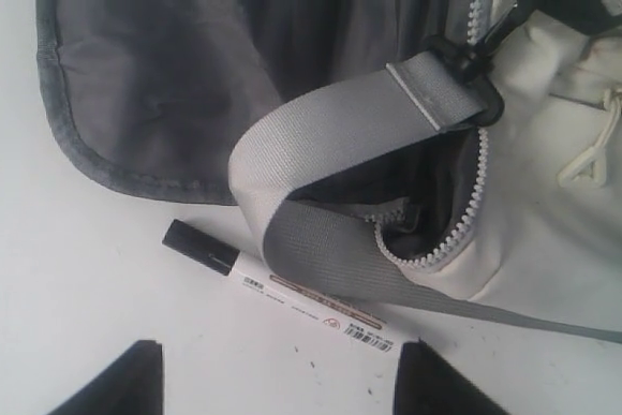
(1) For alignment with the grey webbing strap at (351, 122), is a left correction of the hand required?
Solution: No
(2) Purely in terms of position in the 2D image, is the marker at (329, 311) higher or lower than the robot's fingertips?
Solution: Higher
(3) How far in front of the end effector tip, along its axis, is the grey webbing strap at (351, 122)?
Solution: ~10.6 centimetres
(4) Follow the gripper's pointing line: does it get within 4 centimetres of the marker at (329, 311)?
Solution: No
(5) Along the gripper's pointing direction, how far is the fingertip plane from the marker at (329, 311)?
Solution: ~11.8 centimetres
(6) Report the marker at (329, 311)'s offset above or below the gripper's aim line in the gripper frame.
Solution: Down: 4.9 centimetres
